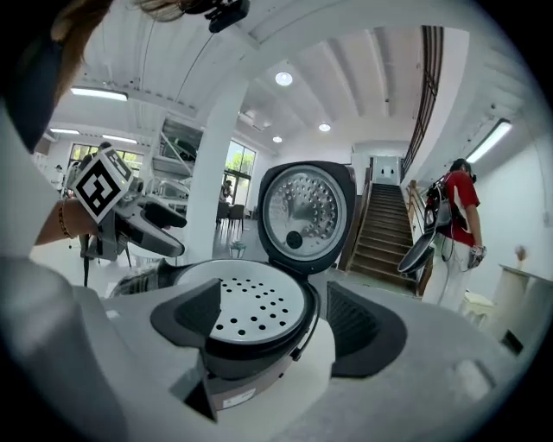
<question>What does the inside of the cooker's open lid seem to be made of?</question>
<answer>It seems to be made of shiny metal.</answer>
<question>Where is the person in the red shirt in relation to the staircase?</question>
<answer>The person in the red shirt is to the right of the staircase.</answer>
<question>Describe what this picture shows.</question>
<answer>A wide-angle view from a gripper shows an open cooker with a perforated white tray, in a bright white room with a staircase, a person in a red shirt on the right, and another hand-held gripper with a black-and-white marker on the left.</answer>
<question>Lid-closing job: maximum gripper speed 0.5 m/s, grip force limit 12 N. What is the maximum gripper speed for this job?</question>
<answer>The maximum gripper speed is 0.5 m/s.</answer>
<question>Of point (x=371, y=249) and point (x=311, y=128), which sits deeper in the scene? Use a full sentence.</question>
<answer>Out of point (x=371, y=249) and point (x=311, y=128), the one further from the camera is point (x=311, y=128).</answer>
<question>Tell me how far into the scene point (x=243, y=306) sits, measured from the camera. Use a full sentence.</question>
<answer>In camera coordinates, point (x=243, y=306) has a depth of 0.7 ft.</answer>
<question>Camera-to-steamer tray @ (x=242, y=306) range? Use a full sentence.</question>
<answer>The distance from the camera to the steamer tray @ (x=242, y=306) is 0.7 ft.</answer>
